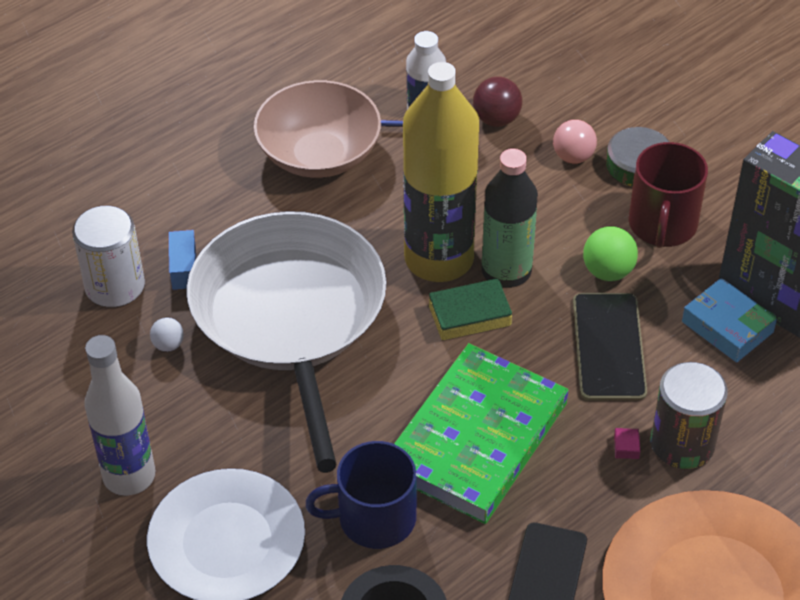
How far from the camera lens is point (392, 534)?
6.130 ft

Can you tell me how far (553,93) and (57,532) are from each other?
918 millimetres

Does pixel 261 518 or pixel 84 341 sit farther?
pixel 84 341

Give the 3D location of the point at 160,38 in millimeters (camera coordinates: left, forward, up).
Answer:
(339, 2432, 371)

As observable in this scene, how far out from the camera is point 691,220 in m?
2.145

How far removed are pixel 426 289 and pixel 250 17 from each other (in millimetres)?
571

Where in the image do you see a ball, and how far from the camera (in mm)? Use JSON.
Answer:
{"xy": [575, 141], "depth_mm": 2223}

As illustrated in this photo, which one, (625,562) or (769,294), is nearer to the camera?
(625,562)

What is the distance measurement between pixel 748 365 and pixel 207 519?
0.666 meters

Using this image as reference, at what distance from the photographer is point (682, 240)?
2.166 meters

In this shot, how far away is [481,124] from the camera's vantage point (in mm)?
2314

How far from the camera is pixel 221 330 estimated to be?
2.081 m

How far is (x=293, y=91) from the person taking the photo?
229.4 centimetres

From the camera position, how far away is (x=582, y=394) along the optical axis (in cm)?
201.1

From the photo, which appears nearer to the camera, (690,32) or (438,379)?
(438,379)

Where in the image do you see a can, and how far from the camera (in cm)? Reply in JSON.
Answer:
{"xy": [108, 256], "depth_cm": 203.7}

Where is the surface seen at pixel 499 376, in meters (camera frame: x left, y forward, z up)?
(-0.116, 2.002, -0.089)

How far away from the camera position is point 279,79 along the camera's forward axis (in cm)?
237.5

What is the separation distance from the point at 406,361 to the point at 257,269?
0.235m
